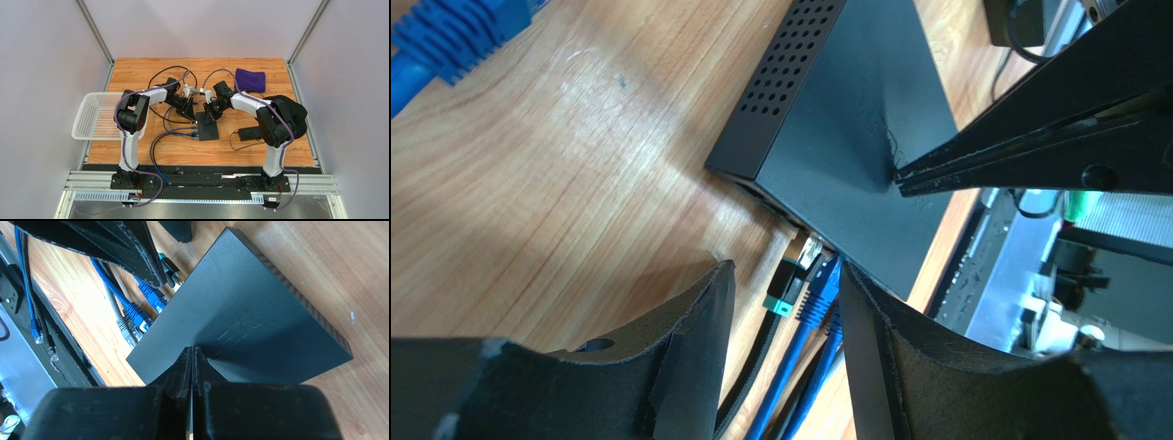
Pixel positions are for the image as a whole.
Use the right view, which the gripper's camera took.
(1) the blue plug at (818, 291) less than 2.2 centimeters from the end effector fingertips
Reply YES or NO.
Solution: NO
